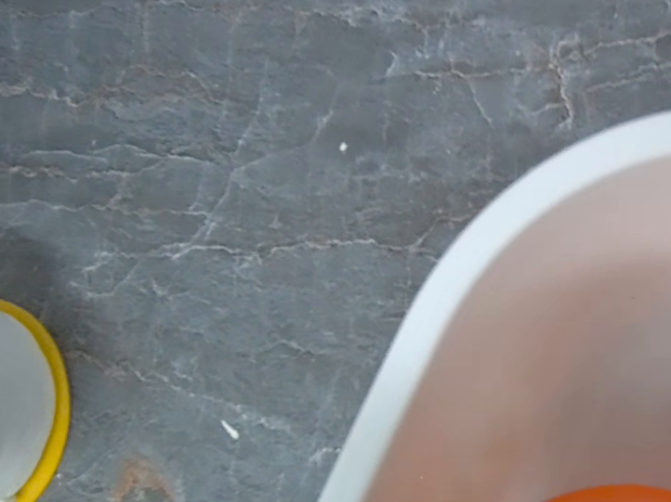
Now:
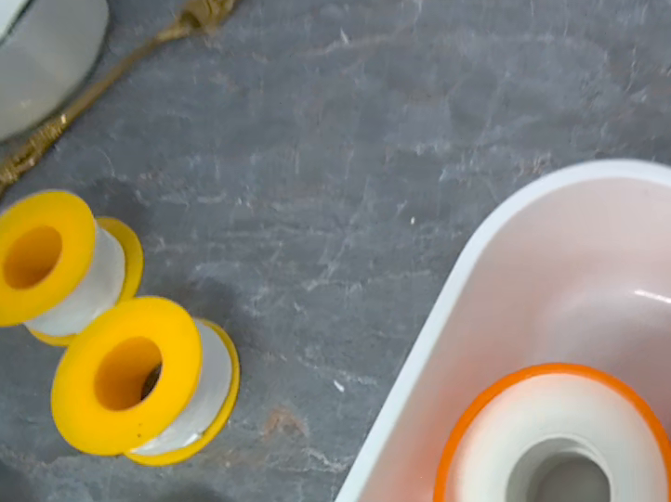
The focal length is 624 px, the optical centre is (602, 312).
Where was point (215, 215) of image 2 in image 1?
[15, 118]
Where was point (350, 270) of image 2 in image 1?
[243, 230]
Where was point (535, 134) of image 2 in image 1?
out of view
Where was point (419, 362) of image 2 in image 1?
out of view
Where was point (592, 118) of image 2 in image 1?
out of view
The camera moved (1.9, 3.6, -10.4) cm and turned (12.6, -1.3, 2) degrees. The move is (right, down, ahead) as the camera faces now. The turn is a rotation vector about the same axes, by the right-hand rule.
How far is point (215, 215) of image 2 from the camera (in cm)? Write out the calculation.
Same point in image 1: (15, 118)
Lens distortion: small, but non-square pixels can throw off triangulation
Estimated depth ≈ 28.4 cm
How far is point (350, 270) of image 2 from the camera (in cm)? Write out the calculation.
Same point in image 1: (243, 230)
Lens distortion: small
Without the rotation = (243, 230) rotated by (-12.6, 1.3, -2) degrees = (262, 380)
Shift in y = 380 - 270 = 110 px
Pixels from centre = 380 - 312 = 68 px
Depth = (focal length * move down - pixels from centre * move ahead) / shift = (624 * 3.6 - 68 * (-10.4)) / 110 = (2246.4 - (-707.2)) / 110 = 2953.6 / 110 = 26.9 cm
